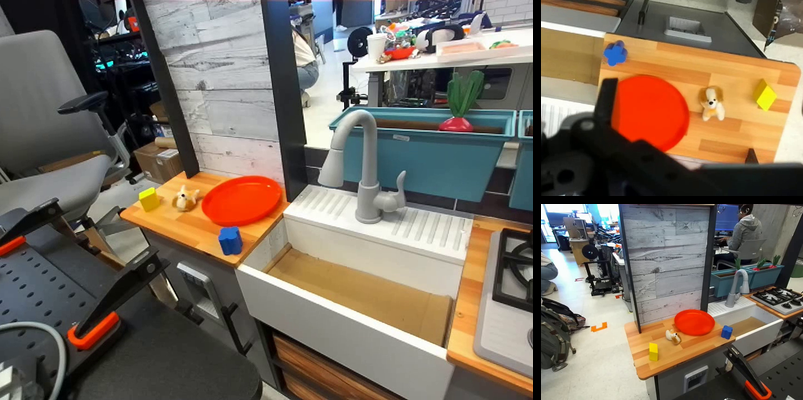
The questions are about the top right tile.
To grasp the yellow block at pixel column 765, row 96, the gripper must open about 4.2 cm.
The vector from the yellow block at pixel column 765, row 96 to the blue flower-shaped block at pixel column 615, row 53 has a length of 29.4 cm.
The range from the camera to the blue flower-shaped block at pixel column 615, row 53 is 64.8 cm.
